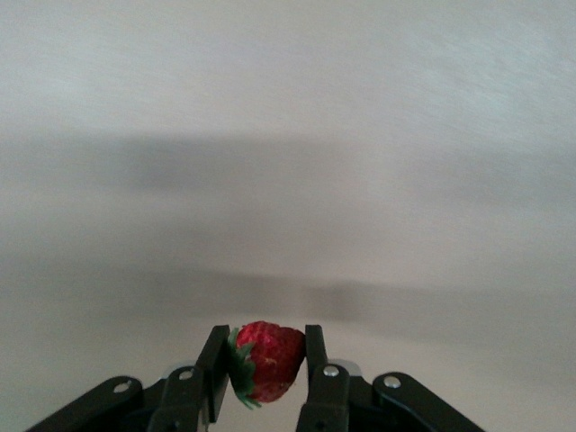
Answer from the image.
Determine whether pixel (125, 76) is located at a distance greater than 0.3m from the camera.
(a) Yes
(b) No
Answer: (b)
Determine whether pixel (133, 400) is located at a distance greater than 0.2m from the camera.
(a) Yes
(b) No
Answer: (b)
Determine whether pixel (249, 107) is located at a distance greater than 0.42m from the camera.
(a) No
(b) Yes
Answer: (a)
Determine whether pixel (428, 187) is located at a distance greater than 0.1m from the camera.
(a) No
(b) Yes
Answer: (b)
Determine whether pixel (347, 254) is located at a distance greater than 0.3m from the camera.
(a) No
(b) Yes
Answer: (a)
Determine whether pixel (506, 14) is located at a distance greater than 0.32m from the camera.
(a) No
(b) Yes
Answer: (a)
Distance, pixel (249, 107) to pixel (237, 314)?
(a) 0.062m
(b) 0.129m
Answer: (b)
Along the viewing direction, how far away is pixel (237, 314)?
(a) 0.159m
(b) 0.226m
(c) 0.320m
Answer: (b)
